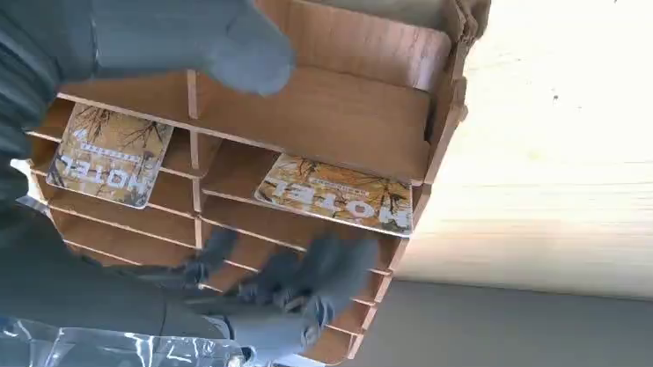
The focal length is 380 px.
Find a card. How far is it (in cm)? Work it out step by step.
Location: (336, 194)
Opposite edges: (265, 176), (411, 211)
Size in the image = sqrt((411 - 265)**2 + (211 - 176)**2) = 150 px
Actual size ~ 5.5 cm
Depth = focal length * actual size / size in the image = 380 * 5.5 / 150 = 13.9 cm
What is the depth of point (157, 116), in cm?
16.6
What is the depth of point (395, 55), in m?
0.181
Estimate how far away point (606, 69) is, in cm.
17.7
